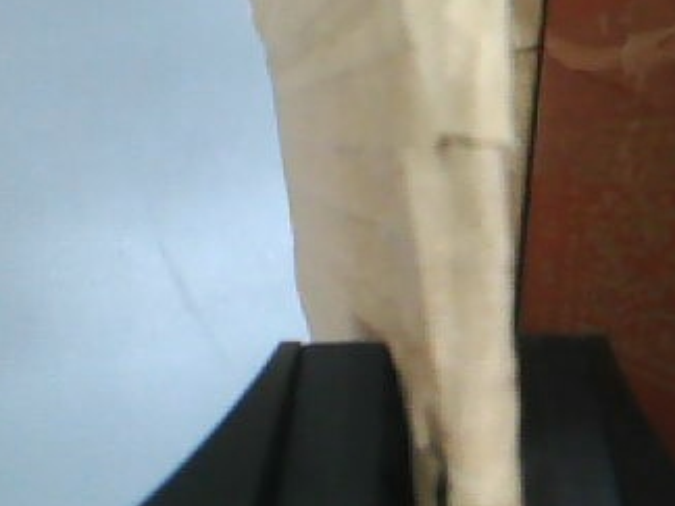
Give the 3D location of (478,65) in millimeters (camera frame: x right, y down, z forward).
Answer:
(11, -15, 80)

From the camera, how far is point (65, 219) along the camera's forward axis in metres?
1.262

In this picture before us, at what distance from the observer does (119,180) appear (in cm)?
126.1

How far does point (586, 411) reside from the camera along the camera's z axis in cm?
9.2

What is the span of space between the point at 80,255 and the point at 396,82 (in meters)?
1.206

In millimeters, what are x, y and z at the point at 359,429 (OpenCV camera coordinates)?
(2, 15, 94)

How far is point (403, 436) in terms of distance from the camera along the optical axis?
3.74 inches

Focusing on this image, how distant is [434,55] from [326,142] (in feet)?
0.192

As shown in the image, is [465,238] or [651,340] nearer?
[465,238]

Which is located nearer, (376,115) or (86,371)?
(376,115)

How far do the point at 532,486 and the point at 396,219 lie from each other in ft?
0.083

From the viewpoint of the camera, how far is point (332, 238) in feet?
0.458

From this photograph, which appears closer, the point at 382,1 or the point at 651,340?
the point at 382,1

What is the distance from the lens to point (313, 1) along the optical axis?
0.132 metres

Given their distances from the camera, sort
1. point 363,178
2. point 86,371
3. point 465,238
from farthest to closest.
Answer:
point 86,371 > point 363,178 > point 465,238

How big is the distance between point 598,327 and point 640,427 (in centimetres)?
15.1

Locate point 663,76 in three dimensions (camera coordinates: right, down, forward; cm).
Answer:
(6.6, -3.6, 20.3)

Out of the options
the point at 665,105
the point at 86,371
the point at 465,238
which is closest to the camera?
the point at 465,238

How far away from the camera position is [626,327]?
0.222 m

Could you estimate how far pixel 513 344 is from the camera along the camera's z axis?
97mm

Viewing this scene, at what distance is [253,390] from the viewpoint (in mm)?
102

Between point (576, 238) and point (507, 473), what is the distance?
171 millimetres
